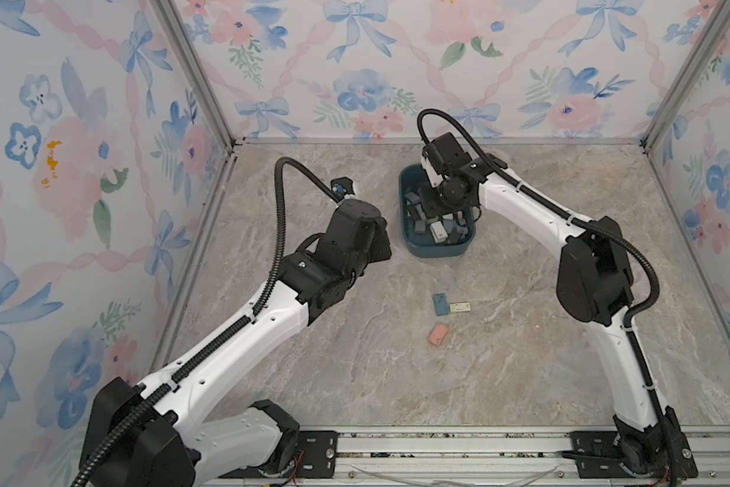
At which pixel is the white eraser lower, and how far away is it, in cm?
(438, 232), 101.7 cm
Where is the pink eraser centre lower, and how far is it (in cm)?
(437, 335), 88.1 cm
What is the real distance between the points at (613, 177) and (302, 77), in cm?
84.2
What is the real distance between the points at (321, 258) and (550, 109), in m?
0.82
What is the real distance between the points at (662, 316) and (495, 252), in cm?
36.4
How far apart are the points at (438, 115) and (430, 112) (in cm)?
2.9
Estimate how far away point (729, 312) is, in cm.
96.4
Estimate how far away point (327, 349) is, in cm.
87.0
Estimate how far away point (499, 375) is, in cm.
84.3
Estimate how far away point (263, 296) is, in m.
0.50
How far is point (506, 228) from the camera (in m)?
1.05
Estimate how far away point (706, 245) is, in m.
1.04
